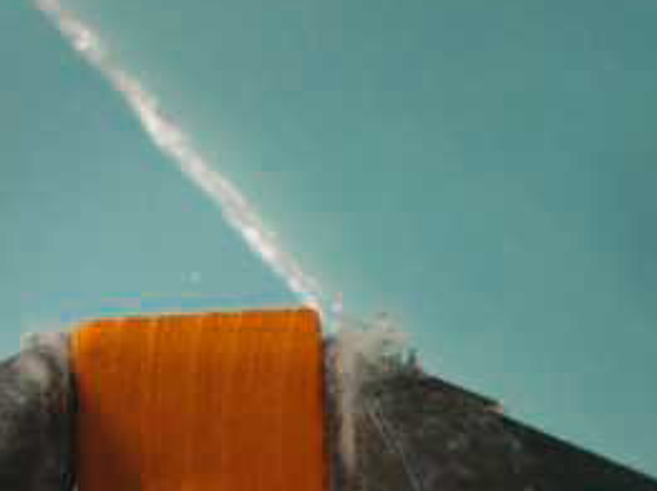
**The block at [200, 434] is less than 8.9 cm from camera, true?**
No.

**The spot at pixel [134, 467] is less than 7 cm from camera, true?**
No.

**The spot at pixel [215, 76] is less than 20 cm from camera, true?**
No.

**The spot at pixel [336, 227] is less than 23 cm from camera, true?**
No.

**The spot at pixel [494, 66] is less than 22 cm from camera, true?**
No.

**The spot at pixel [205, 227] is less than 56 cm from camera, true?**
Yes.

